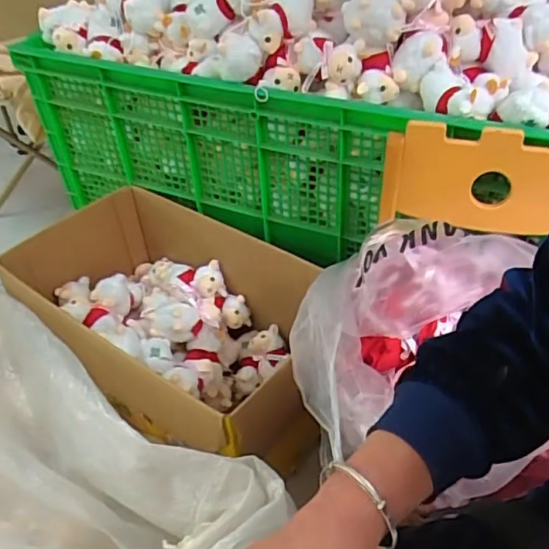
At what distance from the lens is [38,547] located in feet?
2.422

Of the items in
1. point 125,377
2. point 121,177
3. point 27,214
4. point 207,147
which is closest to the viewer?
point 125,377

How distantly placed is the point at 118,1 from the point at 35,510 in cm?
78.9

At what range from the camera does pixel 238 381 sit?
3.311 ft

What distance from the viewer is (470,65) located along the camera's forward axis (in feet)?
2.528

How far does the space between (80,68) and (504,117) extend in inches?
26.61

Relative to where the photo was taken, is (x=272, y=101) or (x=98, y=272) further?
(x=98, y=272)

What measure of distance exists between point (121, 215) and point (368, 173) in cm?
50.1

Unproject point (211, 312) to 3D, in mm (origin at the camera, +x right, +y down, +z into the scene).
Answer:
(-109, 66, 982)

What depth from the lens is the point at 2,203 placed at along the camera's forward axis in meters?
1.484

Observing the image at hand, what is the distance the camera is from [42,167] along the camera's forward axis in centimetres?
142.6

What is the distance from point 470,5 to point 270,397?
2.045 ft

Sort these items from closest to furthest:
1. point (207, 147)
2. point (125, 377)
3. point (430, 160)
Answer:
1. point (430, 160)
2. point (125, 377)
3. point (207, 147)

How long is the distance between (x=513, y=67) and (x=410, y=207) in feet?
0.858

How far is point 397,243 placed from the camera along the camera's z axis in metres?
0.726

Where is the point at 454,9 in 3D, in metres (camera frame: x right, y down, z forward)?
(0.259, -0.381, 0.775)

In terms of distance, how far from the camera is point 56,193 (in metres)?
1.499

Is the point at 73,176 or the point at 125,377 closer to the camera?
the point at 125,377

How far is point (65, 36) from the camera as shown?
3.072 ft

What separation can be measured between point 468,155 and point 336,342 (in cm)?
28.8

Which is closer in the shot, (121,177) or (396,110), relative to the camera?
(396,110)

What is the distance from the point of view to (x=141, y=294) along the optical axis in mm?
1093

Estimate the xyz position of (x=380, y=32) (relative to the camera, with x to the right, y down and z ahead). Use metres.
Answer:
(0.148, -0.337, 0.758)
